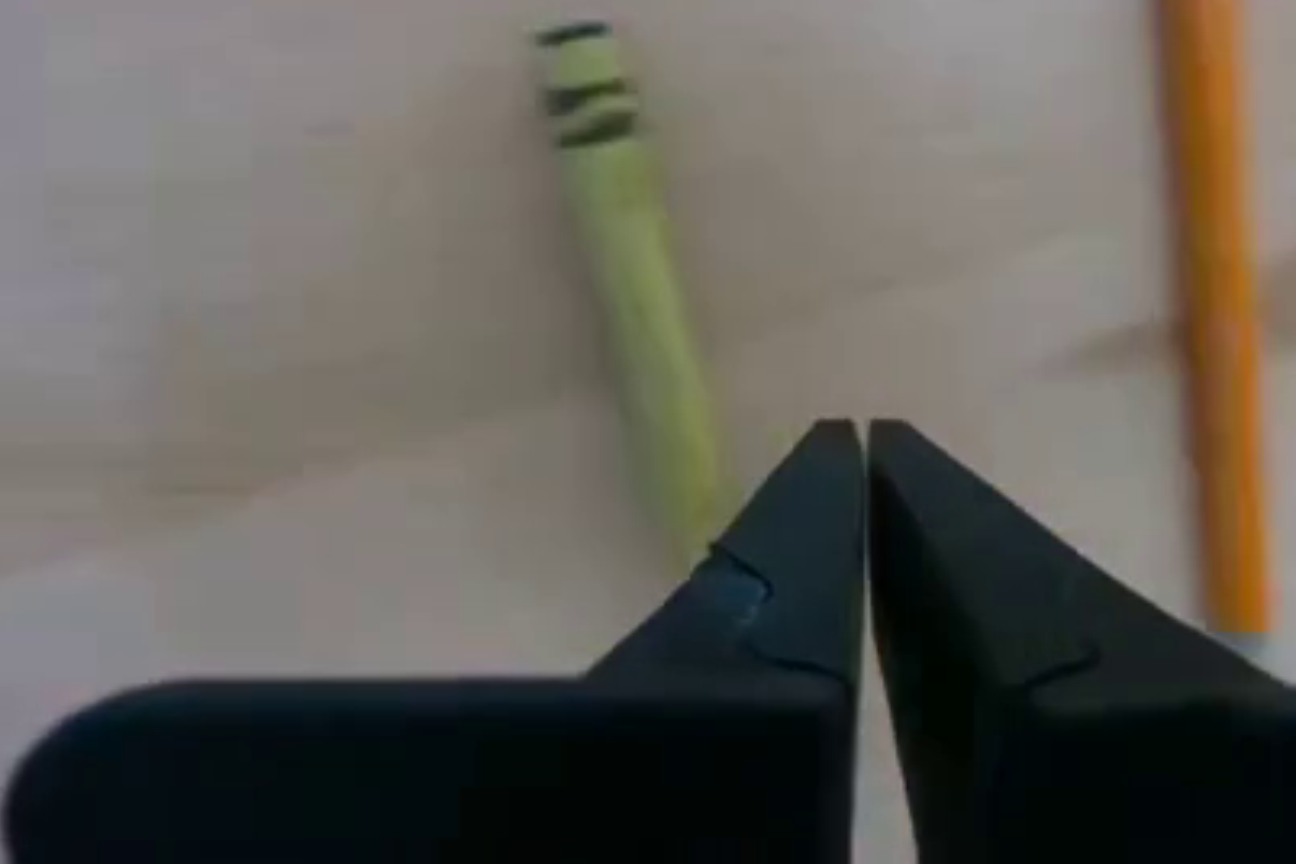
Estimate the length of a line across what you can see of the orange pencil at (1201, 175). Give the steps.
Real size: about 1.1 cm
Endpoints: (1169, 177), (1253, 172)
Size in pixels = sqrt((1253 - 1169)^2 + (177 - 172)^2) = 84 px
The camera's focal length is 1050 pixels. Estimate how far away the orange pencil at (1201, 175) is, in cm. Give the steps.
Distance from the camera = focal length * real size / size in pixels = 1050 * 1.1 / 84 = 13.8 cm
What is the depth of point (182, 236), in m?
0.114
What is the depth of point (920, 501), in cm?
8.4
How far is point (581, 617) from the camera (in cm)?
12.9
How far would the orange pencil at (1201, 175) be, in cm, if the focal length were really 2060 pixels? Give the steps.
Distance from the camera = focal length * real size / size in pixels = 2060 * 1.1 / 84 = 27.0 cm
